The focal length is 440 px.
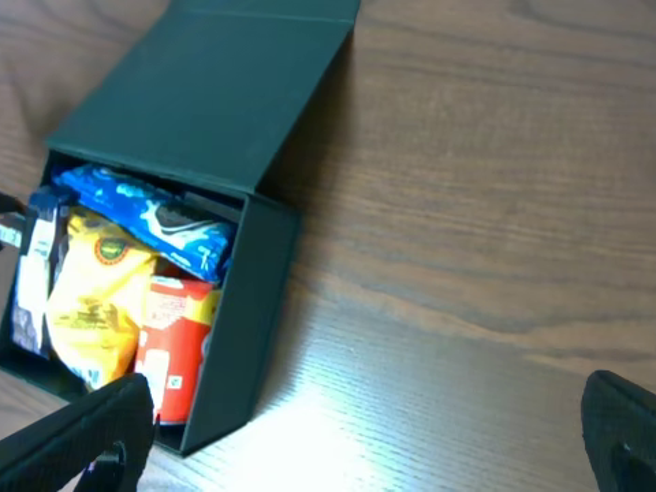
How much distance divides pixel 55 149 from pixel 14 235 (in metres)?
0.145

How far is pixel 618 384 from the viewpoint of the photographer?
7.8cm

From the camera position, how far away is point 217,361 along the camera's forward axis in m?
0.302

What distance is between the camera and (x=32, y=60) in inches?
20.08

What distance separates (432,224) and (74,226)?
272 millimetres

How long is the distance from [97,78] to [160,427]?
0.356 meters

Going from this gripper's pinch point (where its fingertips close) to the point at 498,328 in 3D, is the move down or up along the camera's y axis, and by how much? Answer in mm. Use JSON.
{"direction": "down", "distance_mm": 24}

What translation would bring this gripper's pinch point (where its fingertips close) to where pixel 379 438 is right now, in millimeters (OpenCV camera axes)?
(32, 108, 232)

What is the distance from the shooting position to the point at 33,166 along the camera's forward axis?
19.36 inches

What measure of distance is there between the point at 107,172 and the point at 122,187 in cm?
2.9

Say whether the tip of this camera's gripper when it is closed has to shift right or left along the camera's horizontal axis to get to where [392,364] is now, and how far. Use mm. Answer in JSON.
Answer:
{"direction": "right", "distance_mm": 42}

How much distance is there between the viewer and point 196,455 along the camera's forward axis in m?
0.383

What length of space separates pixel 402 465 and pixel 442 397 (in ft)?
0.192

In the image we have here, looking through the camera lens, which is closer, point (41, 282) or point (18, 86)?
point (41, 282)

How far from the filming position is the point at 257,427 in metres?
0.365

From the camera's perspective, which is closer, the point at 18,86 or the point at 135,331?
the point at 135,331

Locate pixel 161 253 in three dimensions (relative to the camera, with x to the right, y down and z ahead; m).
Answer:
(-0.118, 0.005, 0.327)

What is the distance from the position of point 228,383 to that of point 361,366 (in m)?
0.097

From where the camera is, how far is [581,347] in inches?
11.13

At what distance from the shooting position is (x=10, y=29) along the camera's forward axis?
52.9cm

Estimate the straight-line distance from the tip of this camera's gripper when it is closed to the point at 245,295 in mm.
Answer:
229

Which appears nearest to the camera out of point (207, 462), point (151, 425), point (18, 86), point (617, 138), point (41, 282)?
point (151, 425)

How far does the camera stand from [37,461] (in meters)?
0.071

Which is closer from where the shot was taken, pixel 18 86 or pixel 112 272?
pixel 112 272

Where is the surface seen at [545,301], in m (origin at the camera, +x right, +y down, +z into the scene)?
(0.150, 0.038, 0.293)

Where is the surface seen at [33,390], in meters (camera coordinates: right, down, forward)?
(-0.290, 0.143, 0.459)

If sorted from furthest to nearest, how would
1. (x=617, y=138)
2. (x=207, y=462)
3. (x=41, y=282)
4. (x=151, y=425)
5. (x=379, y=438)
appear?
(x=207, y=462) → (x=41, y=282) → (x=379, y=438) → (x=617, y=138) → (x=151, y=425)
